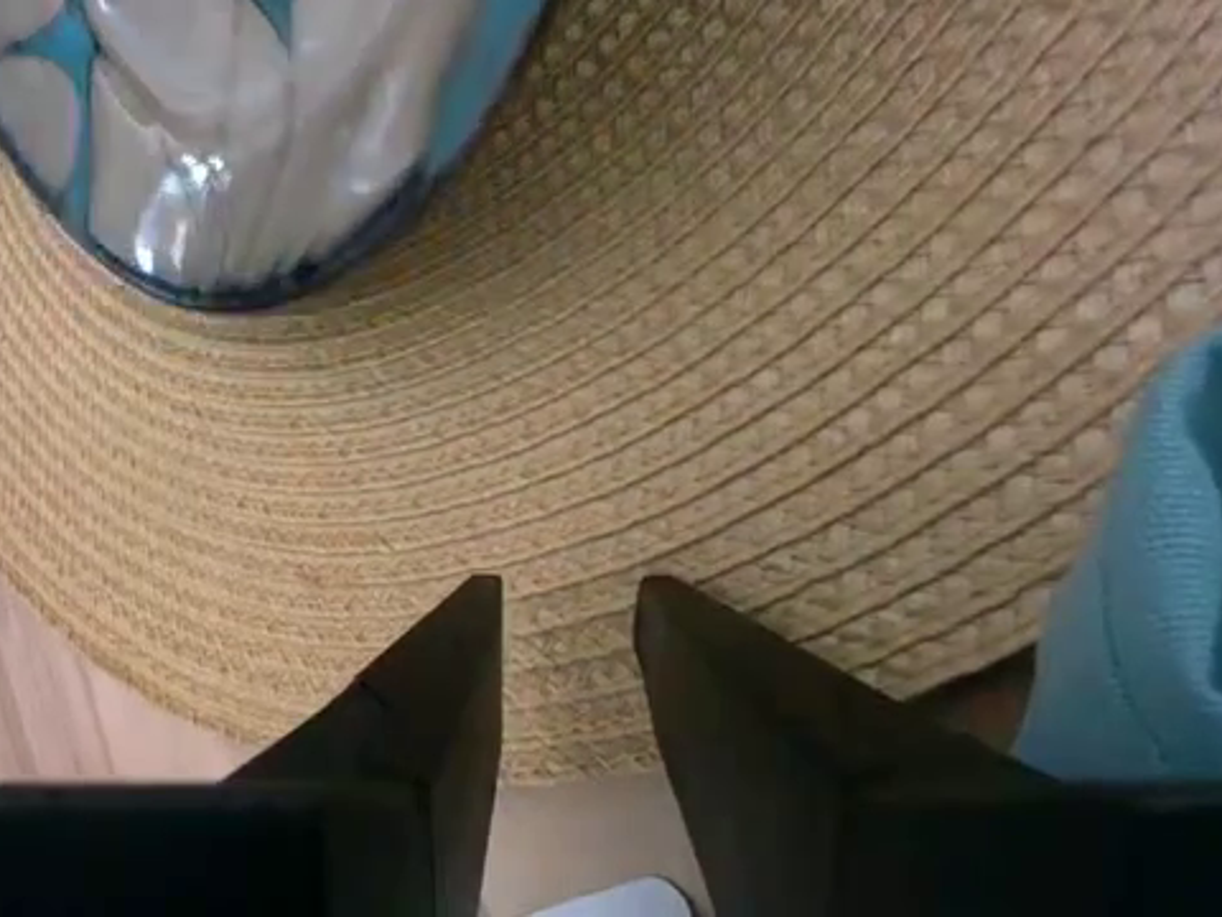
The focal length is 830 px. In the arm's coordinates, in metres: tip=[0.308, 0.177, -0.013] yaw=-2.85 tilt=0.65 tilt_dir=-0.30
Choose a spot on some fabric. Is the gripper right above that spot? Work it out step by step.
Fabric: pixel (1172, 645)
Spot straight below the gripper: (580, 603)
Gap right in the image ≈ 0.063 m
Gap up in the image ≈ 0.003 m
Image right, in the arm's axes = (cos(yaw), sin(yaw)) = (cos(-2.85), sin(-2.85)) = (-0.958, -0.287)
Image up, in the arm's axes = (-sin(yaw), cos(yaw)) = (0.287, -0.958)
Move = gap right × image right + gap up × image up = 0.063 × (-0.958, -0.287) + 0.003 × (0.287, -0.958) = (-0.059, -0.021) m
New position = tip + move = (0.308, 0.177) + (-0.059, -0.021) = (0.249, 0.156) m
Length of the move = √((-0.059)² + (-0.021)²) = 0.063 m
Lined up (within 0.02 m)? 0.063 ≥ 0.02, so no
